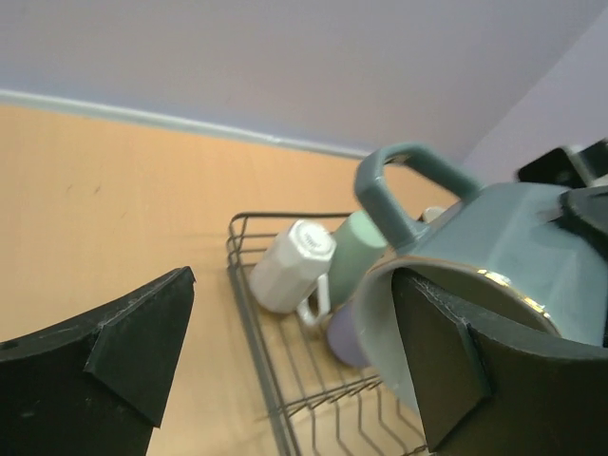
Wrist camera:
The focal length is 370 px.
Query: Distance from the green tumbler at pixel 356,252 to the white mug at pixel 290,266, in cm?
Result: They're about 8.7 cm apart.
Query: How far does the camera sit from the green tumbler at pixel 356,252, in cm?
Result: I'd say 45.7 cm.
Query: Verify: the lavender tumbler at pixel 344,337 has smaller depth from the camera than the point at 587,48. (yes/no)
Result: yes
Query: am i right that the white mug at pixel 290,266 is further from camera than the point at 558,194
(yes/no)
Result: yes
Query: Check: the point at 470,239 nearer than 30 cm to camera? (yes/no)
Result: yes
